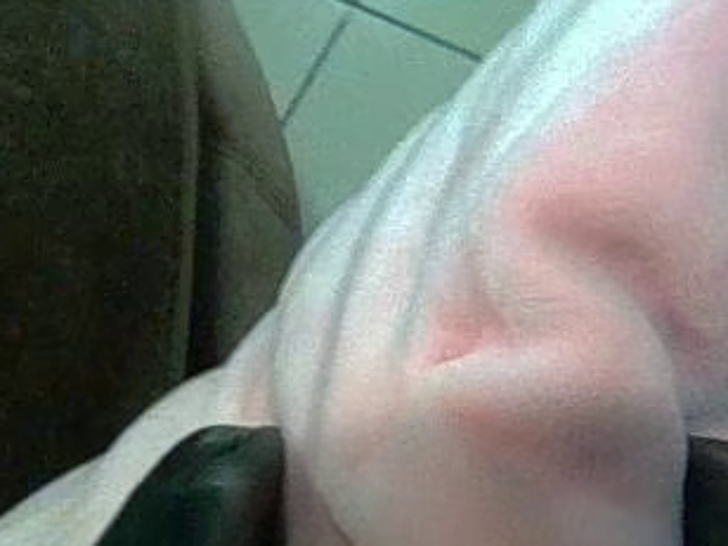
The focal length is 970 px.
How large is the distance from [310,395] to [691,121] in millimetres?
44

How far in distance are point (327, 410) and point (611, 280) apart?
2.8 centimetres

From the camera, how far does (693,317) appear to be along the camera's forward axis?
85 mm

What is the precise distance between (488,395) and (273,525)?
2.5cm

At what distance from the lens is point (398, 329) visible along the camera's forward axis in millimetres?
87

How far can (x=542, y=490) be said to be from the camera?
7.4 centimetres

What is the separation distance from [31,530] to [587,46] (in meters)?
0.081

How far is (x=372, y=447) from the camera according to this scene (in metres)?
0.082

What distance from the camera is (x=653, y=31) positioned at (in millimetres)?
92

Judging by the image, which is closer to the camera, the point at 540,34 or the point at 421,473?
the point at 421,473

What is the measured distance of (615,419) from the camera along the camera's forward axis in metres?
0.076

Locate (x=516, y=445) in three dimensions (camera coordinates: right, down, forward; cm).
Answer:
(1.2, 1.4, 7.4)

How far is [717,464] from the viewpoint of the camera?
0.082 meters

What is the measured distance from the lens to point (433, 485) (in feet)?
0.249

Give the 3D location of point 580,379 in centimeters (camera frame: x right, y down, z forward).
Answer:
(1.7, 0.9, 7.6)

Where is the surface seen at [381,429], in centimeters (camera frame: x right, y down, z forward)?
(0.1, 1.3, 8.2)

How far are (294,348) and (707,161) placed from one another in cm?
4.6

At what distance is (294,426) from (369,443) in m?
0.016

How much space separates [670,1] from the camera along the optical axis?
3.68 inches
